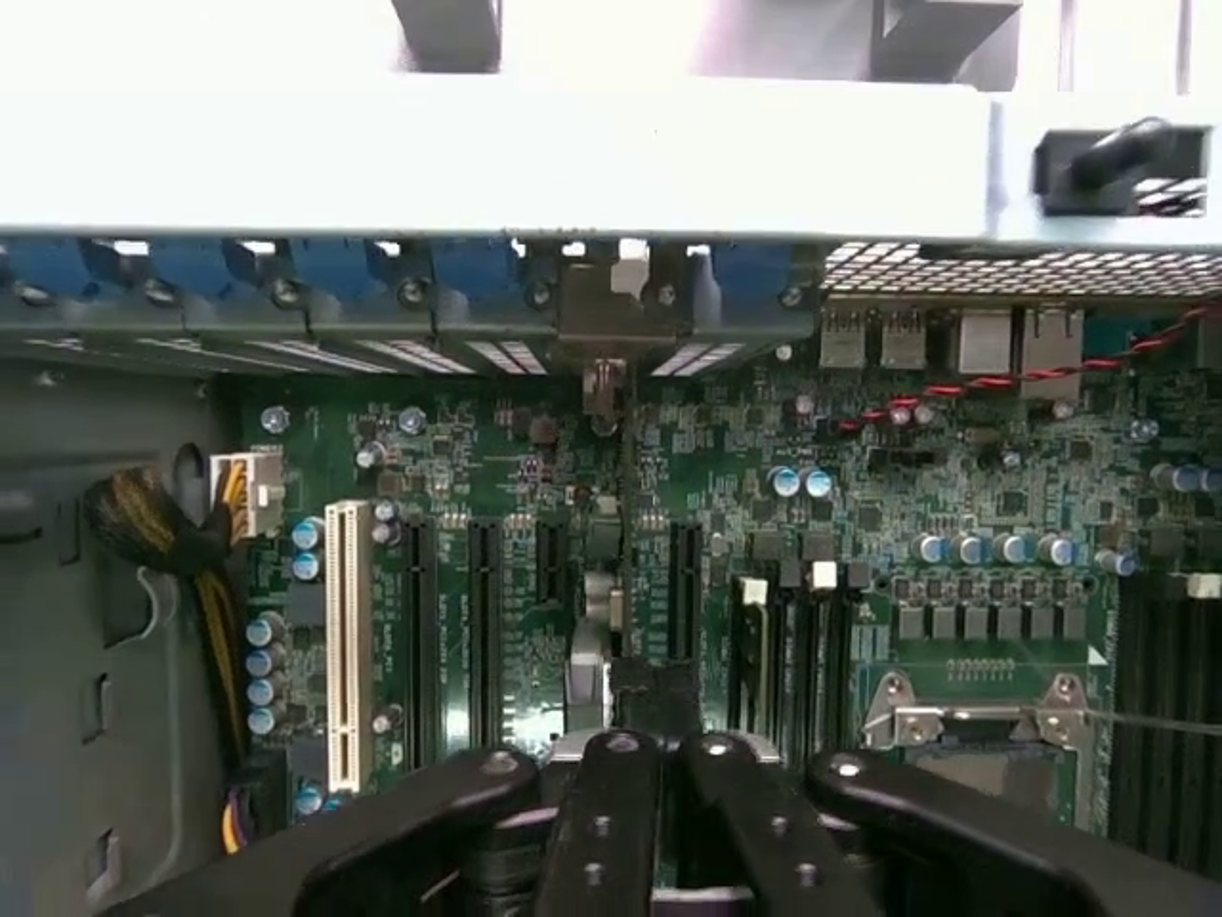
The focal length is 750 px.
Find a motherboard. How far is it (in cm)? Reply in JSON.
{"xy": [884, 568], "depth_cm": 23.5}
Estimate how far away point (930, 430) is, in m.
0.232
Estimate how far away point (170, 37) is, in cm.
23.7
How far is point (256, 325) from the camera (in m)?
0.121
